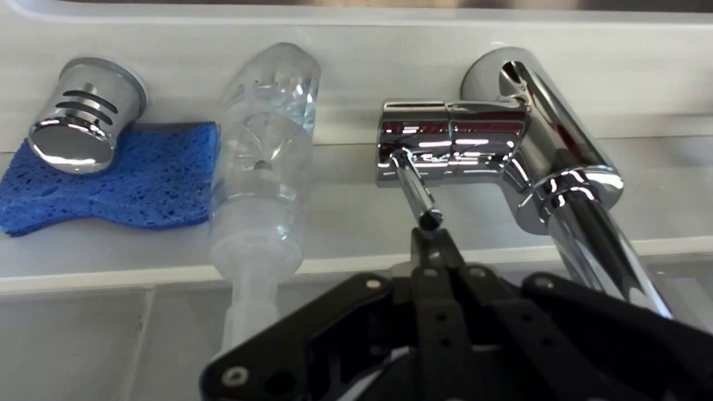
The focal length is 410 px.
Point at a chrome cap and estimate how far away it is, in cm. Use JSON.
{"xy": [86, 116], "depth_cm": 20.8}
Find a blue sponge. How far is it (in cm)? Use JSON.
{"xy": [134, 177], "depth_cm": 23.4}
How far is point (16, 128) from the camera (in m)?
0.26
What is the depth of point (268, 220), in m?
0.18
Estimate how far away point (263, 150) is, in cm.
20.8
